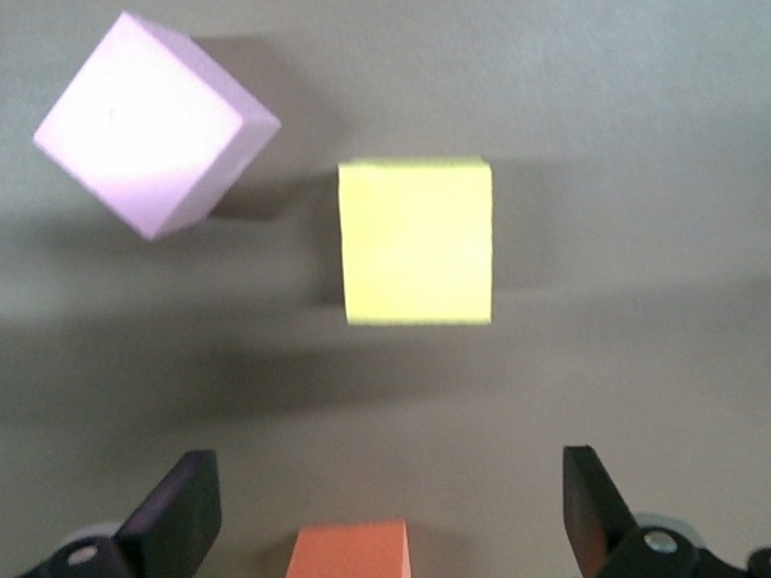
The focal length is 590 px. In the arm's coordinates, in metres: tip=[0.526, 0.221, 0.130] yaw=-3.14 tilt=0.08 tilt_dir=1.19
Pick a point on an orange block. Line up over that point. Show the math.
Orange block: at (355, 563)
Spot straight below the gripper: (414, 308)
Error right in the picture: about -0.031 m
Error up in the picture: about -0.125 m
Picture right, in the arm's axes = (cos(yaw), sin(yaw)) = (cos(-3.14), sin(-3.14)) = (-1.000, -0.002)
Picture up, in the arm's axes = (-sin(yaw), cos(yaw)) = (0.002, -1.000)
Move = error right * picture right + error up * picture up = -0.031 * (-1.000, -0.002) + (-0.125) * (0.002, -1.000) = (0.031, 0.125) m
New position = tip + move = (0.526, 0.221) + (0.031, 0.125) = (0.557, 0.346) m
Length of the move = sqrt(0.031^2 + 0.125^2) = 0.129 m
Already lined up (within 0.02 m)? 0.129 >= 0.02, so no
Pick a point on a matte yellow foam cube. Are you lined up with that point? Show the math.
Matte yellow foam cube: at (415, 217)
Spot straight below the gripper: (414, 308)
Error right in the picture: about 0.004 m
Error up in the picture: about 0.056 m
Picture right, in the arm's axes = (cos(yaw), sin(yaw)) = (cos(-3.14), sin(-3.14)) = (-1.000, -0.002)
Picture up, in the arm's axes = (-sin(yaw), cos(yaw)) = (0.002, -1.000)
Move = error right * picture right + error up * picture up = 0.004 * (-1.000, -0.002) + 0.056 * (0.002, -1.000) = (-0.004, -0.056) m
New position = tip + move = (0.526, 0.221) + (-0.004, -0.056) = (0.522, 0.165) m
Length of the move = sqrt((-0.004)^2 + (-0.056)^2) = 0.056 m
Lined up (within 0.02 m)? 0.056 >= 0.02, so no
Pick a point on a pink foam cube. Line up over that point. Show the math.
Pink foam cube: at (152, 126)
Spot straight below the gripper: (414, 308)
Error right in the picture: about -0.097 m
Error up in the picture: about 0.092 m
Picture right, in the arm's axes = (cos(yaw), sin(yaw)) = (cos(-3.14), sin(-3.14)) = (-1.000, -0.002)
Picture up, in the arm's axes = (-sin(yaw), cos(yaw)) = (0.002, -1.000)
Move = error right * picture right + error up * picture up = -0.097 * (-1.000, -0.002) + 0.092 * (0.002, -1.000) = (0.097, -0.092) m
New position = tip + move = (0.526, 0.221) + (0.097, -0.092) = (0.623, 0.129) m
Length of the move = sqrt(0.097^2 + (-0.092)^2) = 0.134 m
Already lined up (within 0.02 m)? 0.134 >= 0.02, so no
